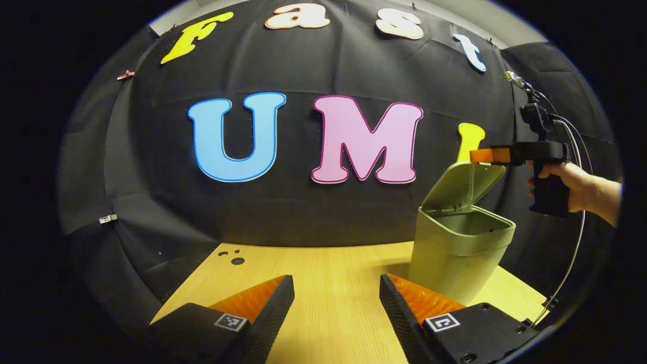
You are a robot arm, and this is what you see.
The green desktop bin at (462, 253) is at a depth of 25.1 cm.
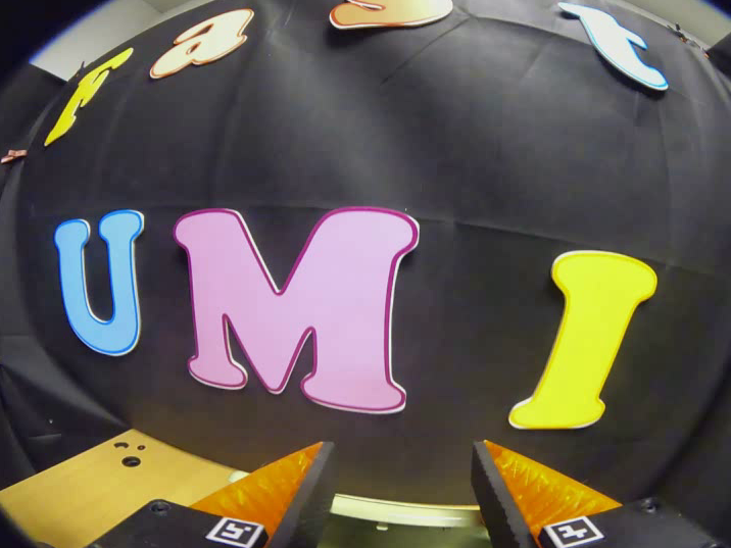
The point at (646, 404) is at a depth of 32.7 cm.
